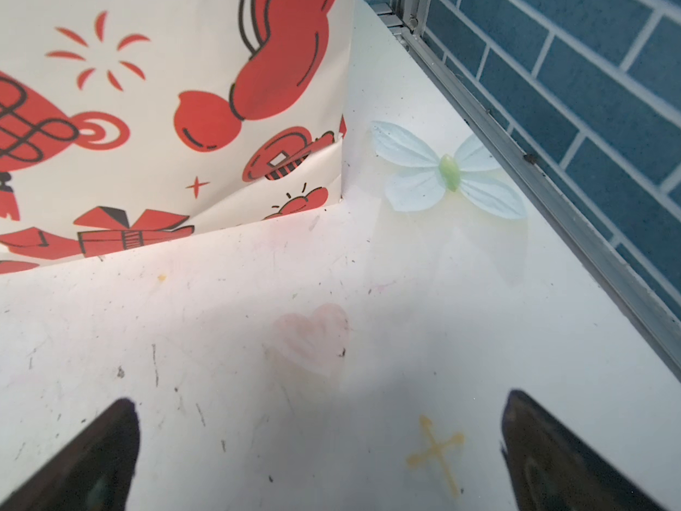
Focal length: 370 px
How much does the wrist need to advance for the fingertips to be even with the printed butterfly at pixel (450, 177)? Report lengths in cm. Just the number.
17
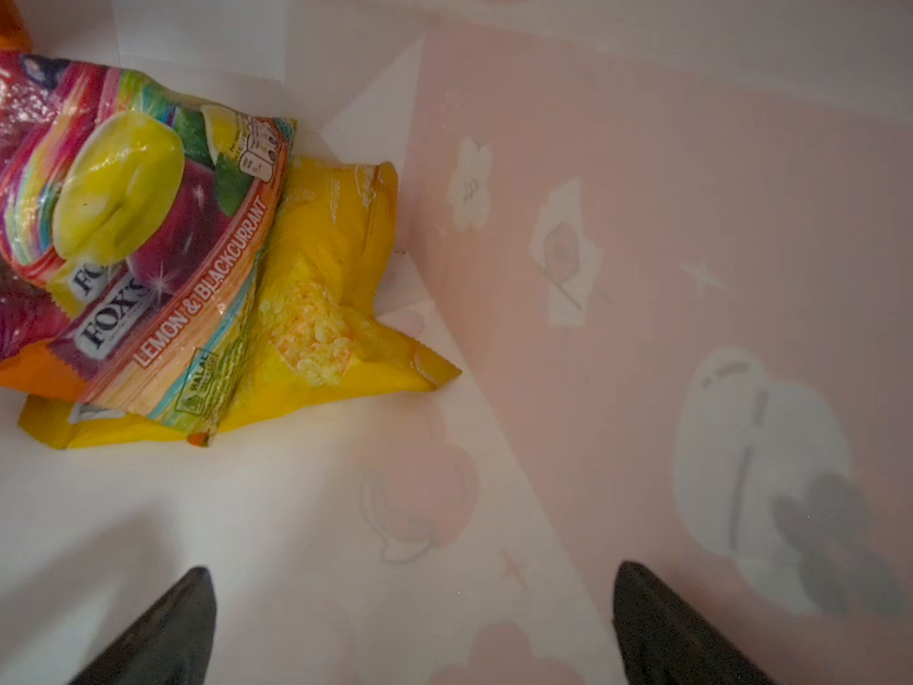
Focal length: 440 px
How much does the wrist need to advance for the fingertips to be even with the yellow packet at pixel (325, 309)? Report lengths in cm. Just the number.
9
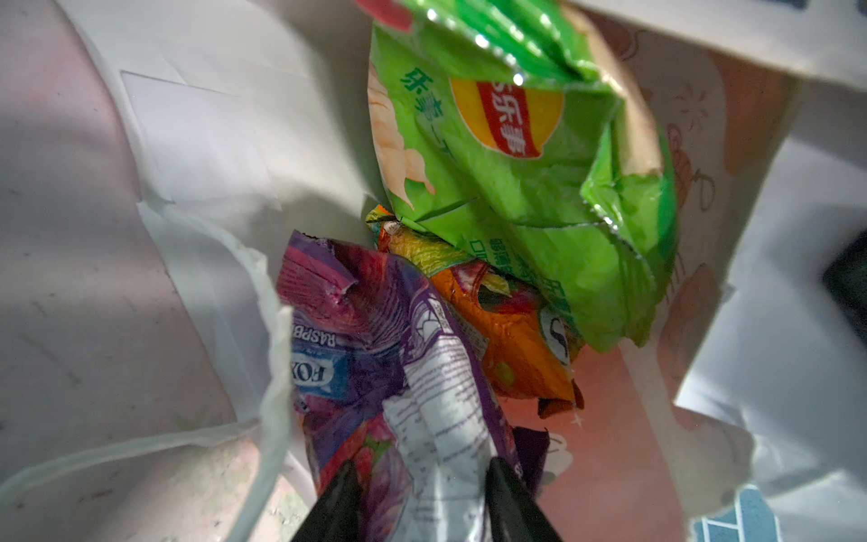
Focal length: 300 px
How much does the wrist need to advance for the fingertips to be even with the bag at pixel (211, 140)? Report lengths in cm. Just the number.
6
